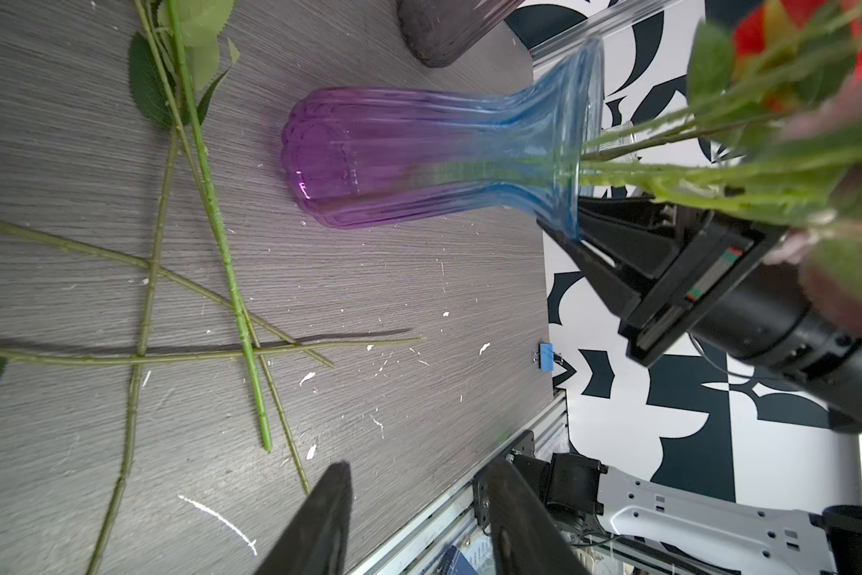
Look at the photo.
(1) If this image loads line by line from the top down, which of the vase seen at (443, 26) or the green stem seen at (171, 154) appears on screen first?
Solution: The vase.
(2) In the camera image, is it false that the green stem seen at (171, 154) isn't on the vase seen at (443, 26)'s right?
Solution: No.
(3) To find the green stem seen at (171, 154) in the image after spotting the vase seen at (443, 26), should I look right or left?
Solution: Left.
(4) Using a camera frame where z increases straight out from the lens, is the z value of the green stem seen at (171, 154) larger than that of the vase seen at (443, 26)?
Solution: No.
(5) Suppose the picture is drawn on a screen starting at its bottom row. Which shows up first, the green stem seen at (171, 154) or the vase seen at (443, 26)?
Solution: The green stem.
